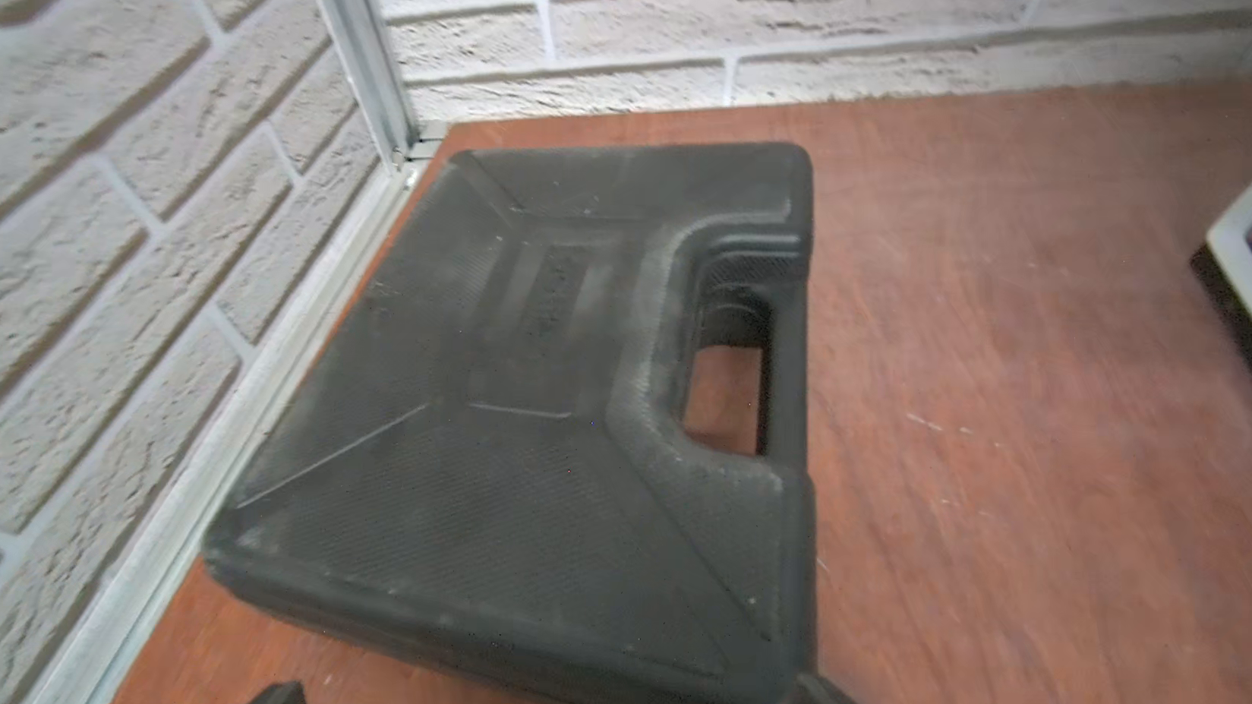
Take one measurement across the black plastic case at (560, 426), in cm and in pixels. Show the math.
Real span ≈ 22.7 cm
Opposite edges: (486, 680), (643, 148)
Span in pixels = sqrt((643 - 486)^2 + (680 - 148)^2) = 555 px
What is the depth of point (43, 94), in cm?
23.4
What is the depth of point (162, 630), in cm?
23.2
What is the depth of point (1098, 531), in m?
0.19
